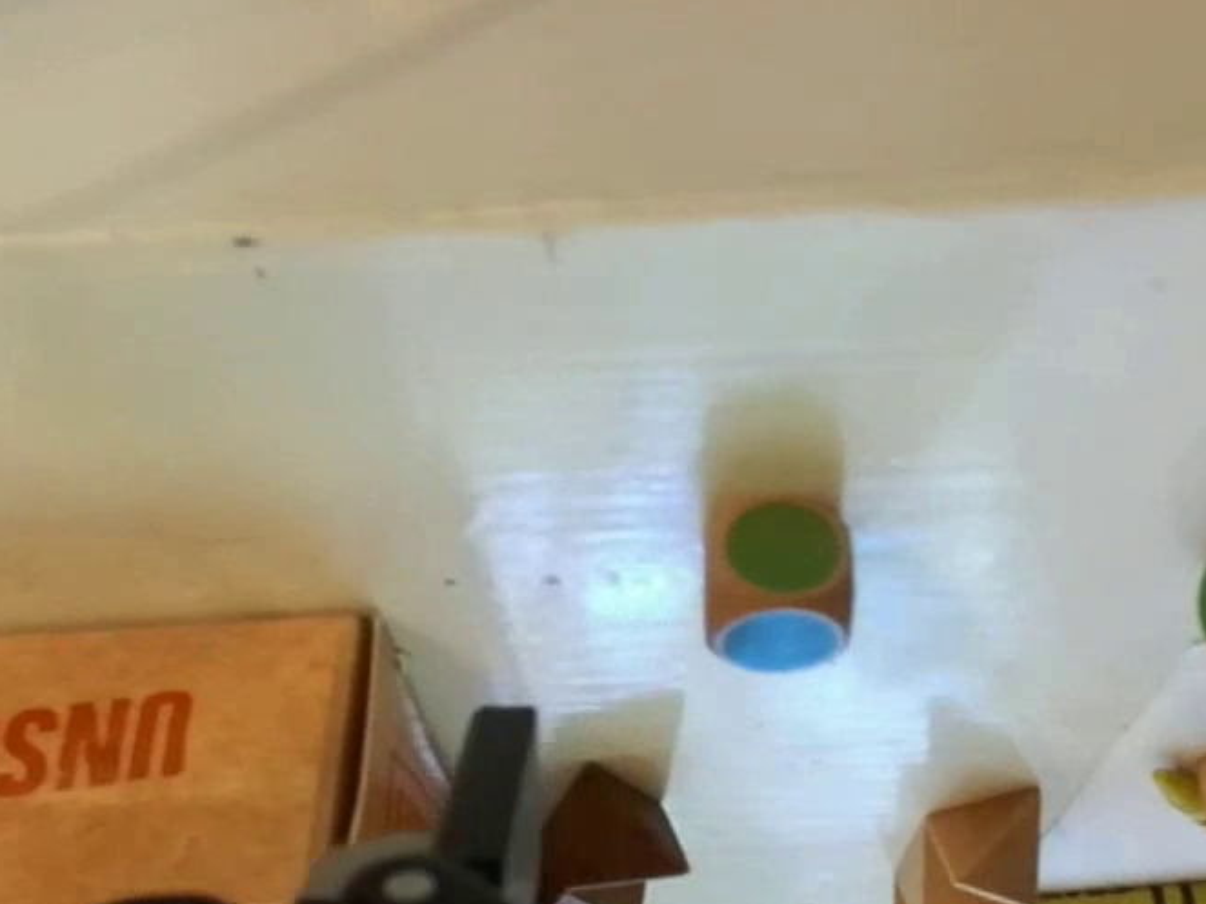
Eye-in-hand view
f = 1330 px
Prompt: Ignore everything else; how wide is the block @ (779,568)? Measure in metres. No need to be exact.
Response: approximately 0.02m

